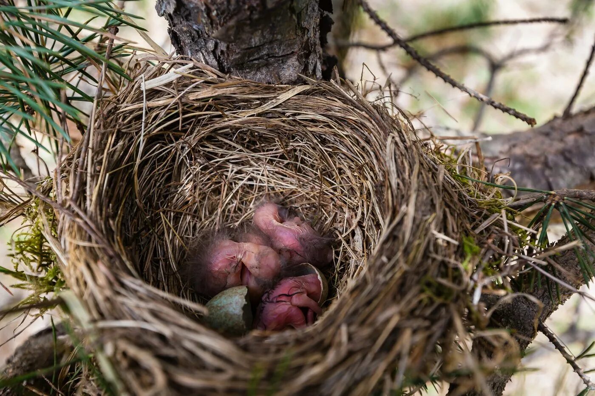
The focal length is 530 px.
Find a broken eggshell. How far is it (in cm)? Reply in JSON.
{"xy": [230, 311], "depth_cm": 20.0}
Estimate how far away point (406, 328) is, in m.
0.15
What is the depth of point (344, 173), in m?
0.23
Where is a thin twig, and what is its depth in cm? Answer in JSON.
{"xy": [453, 29], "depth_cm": 29.5}
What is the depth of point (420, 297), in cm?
15.6
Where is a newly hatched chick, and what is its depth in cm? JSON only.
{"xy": [233, 266], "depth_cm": 22.6}
